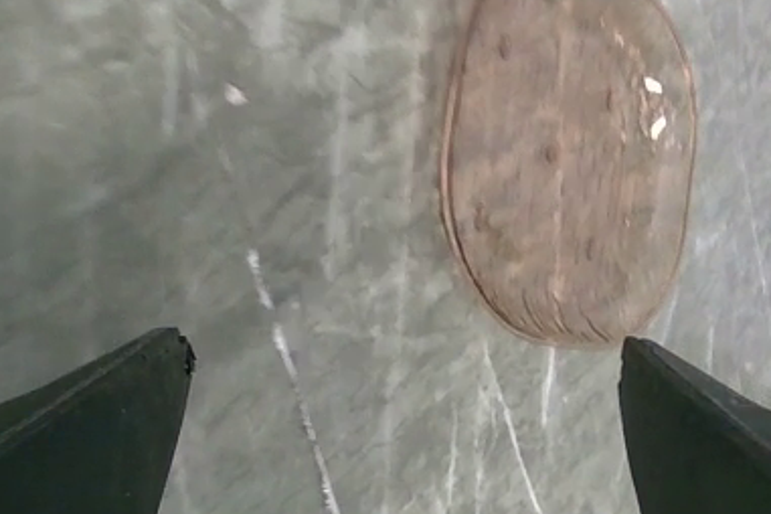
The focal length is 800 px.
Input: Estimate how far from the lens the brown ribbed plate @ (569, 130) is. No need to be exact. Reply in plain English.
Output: Its depth is about 31 centimeters.
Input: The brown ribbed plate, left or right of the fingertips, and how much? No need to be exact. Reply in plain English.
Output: It comes to 6 centimeters to the right.
